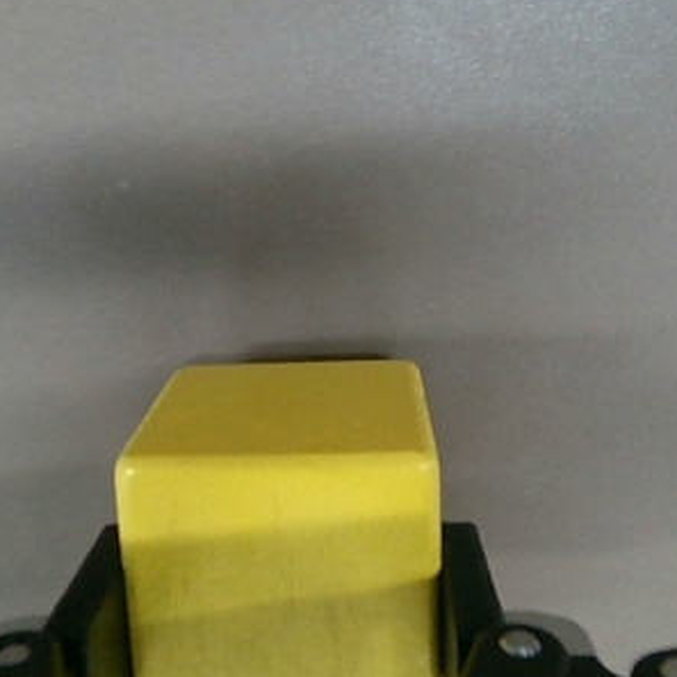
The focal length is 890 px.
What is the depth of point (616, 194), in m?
0.18
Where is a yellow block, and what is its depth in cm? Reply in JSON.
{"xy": [274, 482], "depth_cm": 13.2}
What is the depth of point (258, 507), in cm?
13.3
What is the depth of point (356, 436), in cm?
14.0
